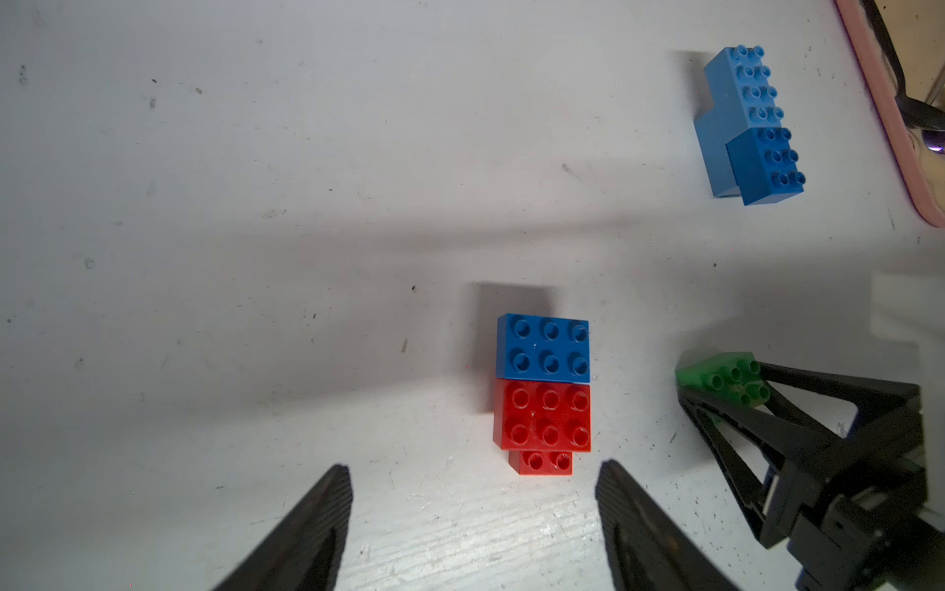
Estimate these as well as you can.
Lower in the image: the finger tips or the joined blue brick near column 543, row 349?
the finger tips
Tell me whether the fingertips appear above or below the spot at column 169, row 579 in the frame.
above
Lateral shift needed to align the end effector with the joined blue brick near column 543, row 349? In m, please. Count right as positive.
+0.039
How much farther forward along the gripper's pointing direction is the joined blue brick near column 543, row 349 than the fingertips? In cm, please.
8.2
